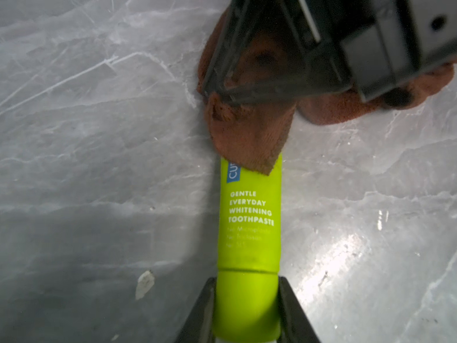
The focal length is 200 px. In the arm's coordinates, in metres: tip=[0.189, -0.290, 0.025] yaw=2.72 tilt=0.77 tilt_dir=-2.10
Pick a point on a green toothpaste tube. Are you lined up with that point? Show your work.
Green toothpaste tube: at (251, 218)
Going straight down, the gripper lands at: (251, 286)
Gap right in the picture ≈ -0.001 m
Gap up in the picture ≈ 0.029 m
Picture right, in the arm's axes = (cos(yaw), sin(yaw)) = (cos(2.72), sin(2.72)) = (-0.912, 0.409)
Picture up, in the arm's axes = (-sin(yaw), cos(yaw)) = (-0.409, -0.912)
Move = gap right · picture right + gap up · picture up = -0.001 · (-0.912, 0.409) + 0.029 · (-0.409, -0.912) = (-0.011, -0.027) m
New position = tip + move = (0.189, -0.290) + (-0.011, -0.027) = (0.178, -0.317) m
Distance to move = √((-0.011)² + (-0.027)²) = 0.029 m
Lined up (within 0.02 m)? 0.029 ≥ 0.02, so no
